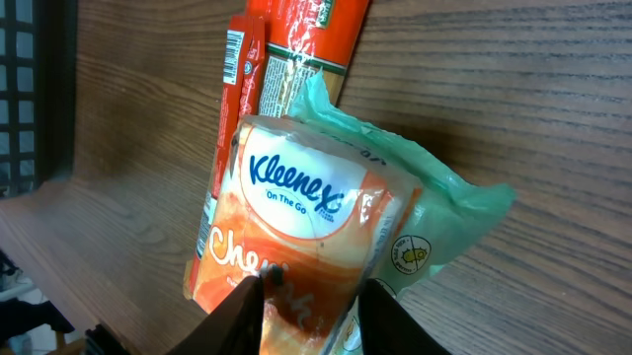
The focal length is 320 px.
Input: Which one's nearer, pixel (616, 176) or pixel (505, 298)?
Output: Pixel (616, 176)
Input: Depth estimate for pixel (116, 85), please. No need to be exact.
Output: 0.35 m
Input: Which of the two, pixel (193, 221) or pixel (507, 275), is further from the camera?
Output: Pixel (193, 221)
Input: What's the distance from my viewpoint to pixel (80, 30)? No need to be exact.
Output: 0.38 m
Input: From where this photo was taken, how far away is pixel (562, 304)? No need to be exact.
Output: 0.17 m
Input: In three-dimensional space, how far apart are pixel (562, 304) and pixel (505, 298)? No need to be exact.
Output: 0.03 m
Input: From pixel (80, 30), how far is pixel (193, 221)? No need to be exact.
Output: 0.28 m
